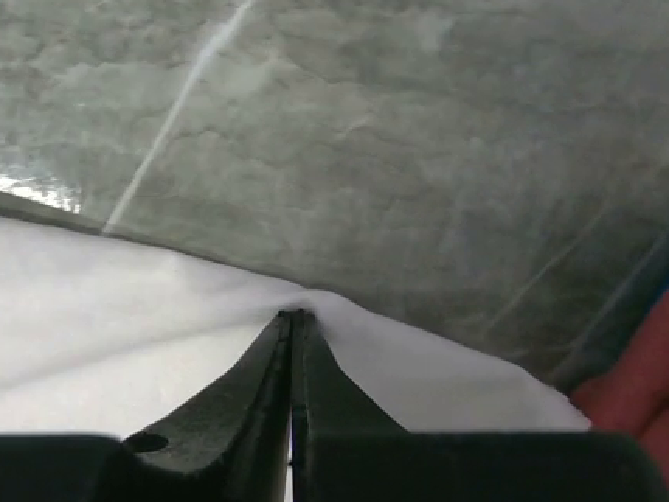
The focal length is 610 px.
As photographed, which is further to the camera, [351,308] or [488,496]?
[351,308]

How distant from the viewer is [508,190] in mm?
143

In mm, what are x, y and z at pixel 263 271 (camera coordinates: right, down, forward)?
(-17, 5, 145)

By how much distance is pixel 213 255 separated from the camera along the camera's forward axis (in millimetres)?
142

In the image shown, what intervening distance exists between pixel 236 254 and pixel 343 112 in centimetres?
4.1

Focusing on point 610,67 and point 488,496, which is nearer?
point 488,496

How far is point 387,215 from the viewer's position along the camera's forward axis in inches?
5.61

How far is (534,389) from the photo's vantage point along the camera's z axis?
152mm

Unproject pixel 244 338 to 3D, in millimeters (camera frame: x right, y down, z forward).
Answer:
(-22, 21, 150)

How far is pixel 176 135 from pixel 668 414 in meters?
0.122

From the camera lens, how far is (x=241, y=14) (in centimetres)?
12.2

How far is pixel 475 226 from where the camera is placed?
0.479 feet

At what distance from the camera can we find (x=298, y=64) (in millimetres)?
127

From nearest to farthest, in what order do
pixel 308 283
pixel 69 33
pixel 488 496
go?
pixel 488 496 → pixel 69 33 → pixel 308 283

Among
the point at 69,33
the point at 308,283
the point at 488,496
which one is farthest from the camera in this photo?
the point at 308,283

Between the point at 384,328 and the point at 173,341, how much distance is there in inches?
2.03

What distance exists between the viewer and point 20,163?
0.129 meters

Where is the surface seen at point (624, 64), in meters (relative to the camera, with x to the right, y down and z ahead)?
(0.063, -0.040, 0.134)

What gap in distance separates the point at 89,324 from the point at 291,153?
61 millimetres

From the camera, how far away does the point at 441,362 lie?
0.502ft

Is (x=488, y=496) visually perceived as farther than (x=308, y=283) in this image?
No

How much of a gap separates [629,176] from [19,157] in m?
0.138

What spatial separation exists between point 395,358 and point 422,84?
0.216 feet
